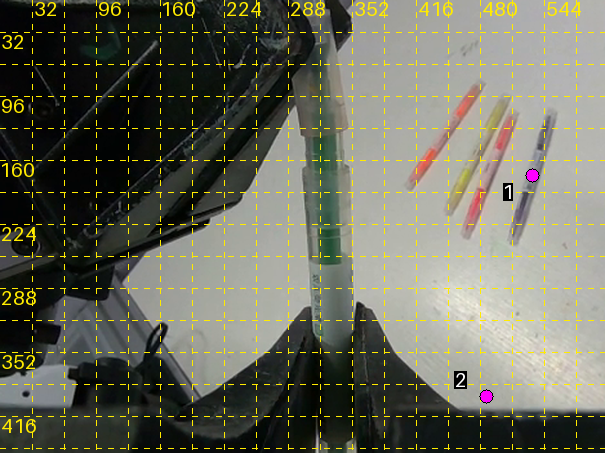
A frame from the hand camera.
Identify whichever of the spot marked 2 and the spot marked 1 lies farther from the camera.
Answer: the spot marked 1
